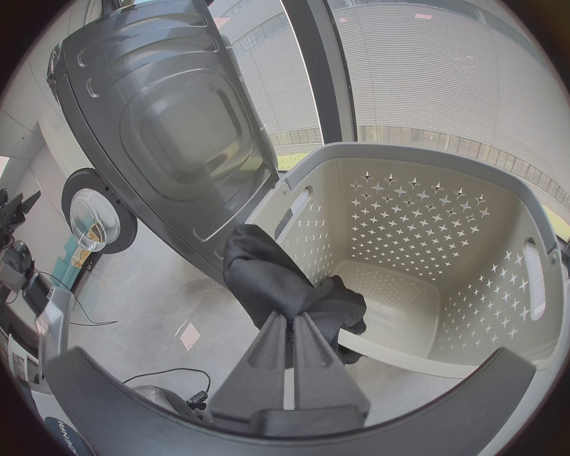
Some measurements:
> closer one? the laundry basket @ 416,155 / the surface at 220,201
laundry basket @ 416,155
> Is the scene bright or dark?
Bright
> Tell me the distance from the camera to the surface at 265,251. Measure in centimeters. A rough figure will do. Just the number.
14
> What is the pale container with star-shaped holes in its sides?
A laundry basket
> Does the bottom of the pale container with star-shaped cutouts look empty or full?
The bottom of the container looks empty.
